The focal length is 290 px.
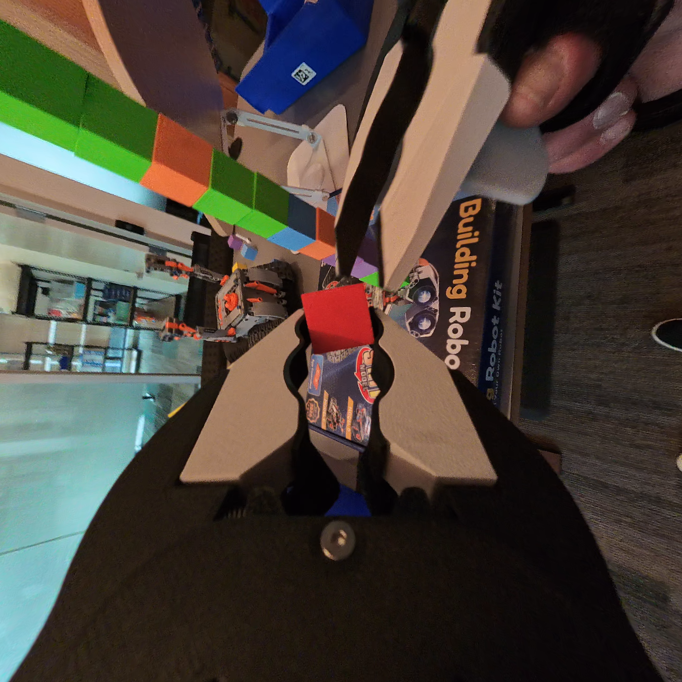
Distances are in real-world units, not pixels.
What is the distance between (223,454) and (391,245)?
0.080 meters

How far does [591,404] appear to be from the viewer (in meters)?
1.026

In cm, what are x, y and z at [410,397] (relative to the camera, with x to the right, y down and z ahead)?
(2.0, 1.6, 8.3)

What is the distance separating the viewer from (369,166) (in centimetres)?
13.1

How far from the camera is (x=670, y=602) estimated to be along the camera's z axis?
0.854 meters

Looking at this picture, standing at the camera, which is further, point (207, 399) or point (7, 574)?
point (7, 574)

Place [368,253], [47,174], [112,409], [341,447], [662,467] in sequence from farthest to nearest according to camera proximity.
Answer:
[112,409], [47,174], [662,467], [341,447], [368,253]

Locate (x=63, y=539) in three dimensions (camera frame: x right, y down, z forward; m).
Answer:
(-1.672, 1.196, 1.721)

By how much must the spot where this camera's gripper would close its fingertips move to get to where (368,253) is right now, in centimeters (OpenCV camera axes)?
(2.2, -5.3, 7.4)

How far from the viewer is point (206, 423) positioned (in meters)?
0.075

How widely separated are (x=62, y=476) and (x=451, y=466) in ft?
8.157

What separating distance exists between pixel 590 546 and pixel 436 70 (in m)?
0.126

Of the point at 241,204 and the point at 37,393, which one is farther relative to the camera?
the point at 37,393

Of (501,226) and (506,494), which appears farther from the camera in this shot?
(501,226)

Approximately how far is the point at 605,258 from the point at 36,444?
9.501 ft

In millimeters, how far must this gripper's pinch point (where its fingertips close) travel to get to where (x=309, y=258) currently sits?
389

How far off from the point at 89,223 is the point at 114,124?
7.426 ft

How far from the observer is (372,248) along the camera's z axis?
22.5cm

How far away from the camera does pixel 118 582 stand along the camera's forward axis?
0.047 metres

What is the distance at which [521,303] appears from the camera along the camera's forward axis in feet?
0.940

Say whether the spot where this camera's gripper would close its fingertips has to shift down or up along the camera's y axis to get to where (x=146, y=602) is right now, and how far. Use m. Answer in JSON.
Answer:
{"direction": "down", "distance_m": 0.054}

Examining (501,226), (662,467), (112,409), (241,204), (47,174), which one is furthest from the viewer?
(112,409)

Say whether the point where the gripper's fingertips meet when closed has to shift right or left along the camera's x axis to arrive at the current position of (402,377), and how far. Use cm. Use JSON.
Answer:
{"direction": "right", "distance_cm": 1.9}

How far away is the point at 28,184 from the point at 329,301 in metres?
2.328

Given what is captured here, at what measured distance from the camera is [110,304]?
4958 mm

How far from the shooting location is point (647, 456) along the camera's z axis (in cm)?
91.8

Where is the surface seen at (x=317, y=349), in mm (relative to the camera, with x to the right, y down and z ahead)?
(-10, 3, 118)
